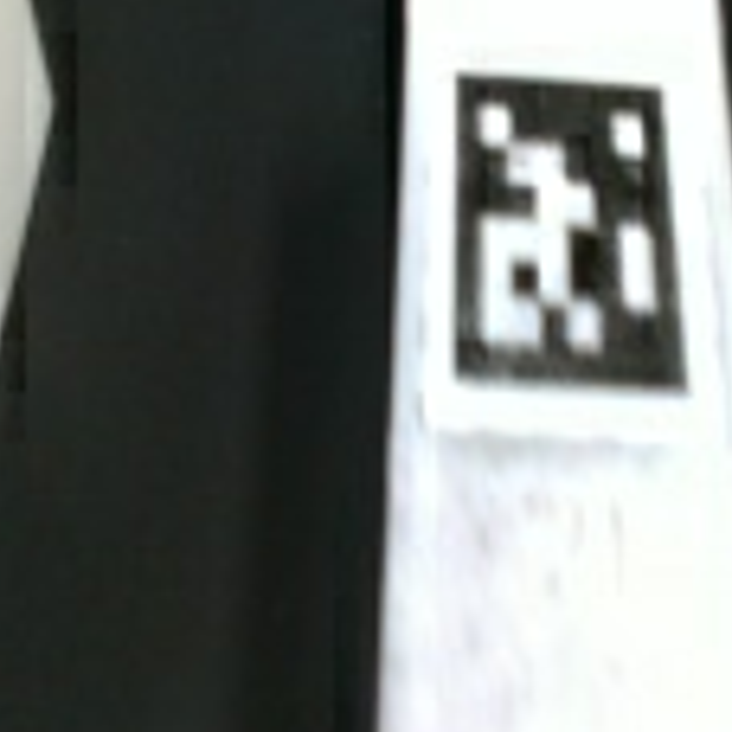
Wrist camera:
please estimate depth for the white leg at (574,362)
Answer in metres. 0.078 m
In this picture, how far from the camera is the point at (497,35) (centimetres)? 9.1 cm
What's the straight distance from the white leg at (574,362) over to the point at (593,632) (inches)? 0.5 in
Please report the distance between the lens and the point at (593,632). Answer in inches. 2.8 in
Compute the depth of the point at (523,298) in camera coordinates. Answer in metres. 0.081 m
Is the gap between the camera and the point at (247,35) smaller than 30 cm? yes
